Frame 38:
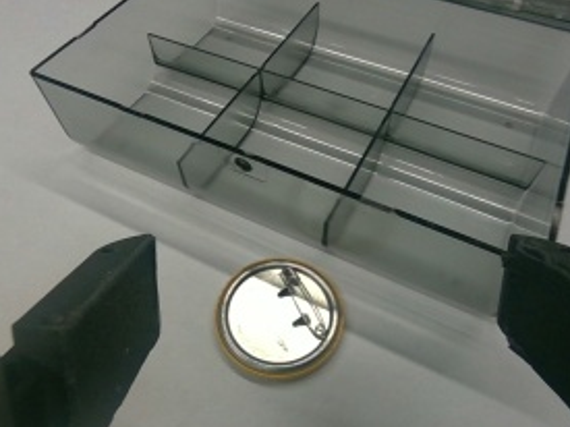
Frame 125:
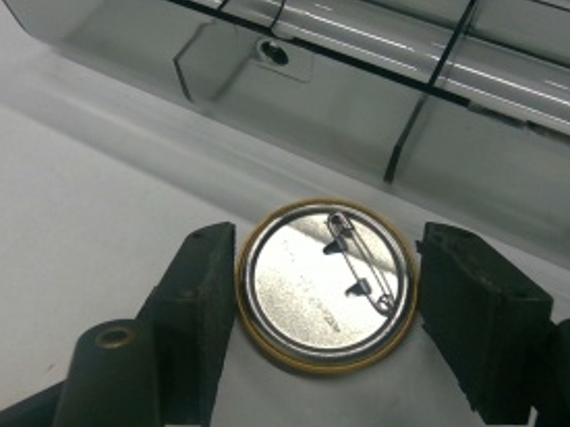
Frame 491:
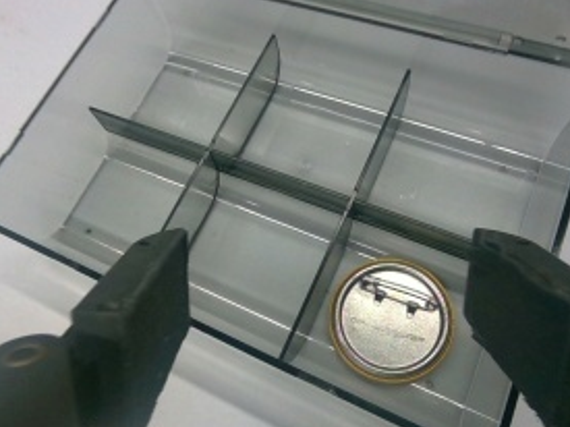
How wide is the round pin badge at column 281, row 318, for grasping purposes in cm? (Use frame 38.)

4.3 cm

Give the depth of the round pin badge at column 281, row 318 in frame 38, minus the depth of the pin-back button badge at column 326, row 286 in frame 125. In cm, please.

5.8 cm

